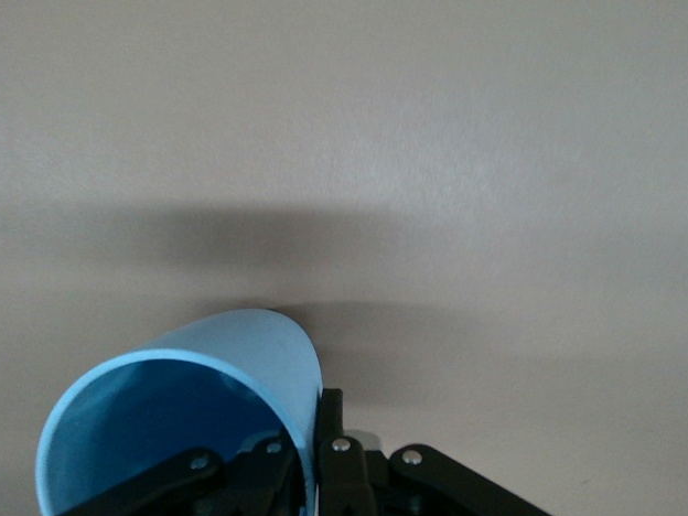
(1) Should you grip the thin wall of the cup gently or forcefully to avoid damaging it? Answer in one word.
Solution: Gently
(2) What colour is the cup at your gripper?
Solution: The cup is light blue.
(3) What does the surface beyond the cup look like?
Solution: A plain, smooth greyish-beige surface
(4) camera to the cup at pixel (201, 398) distance pls
Solution: The depth is 19.2 centimetres.
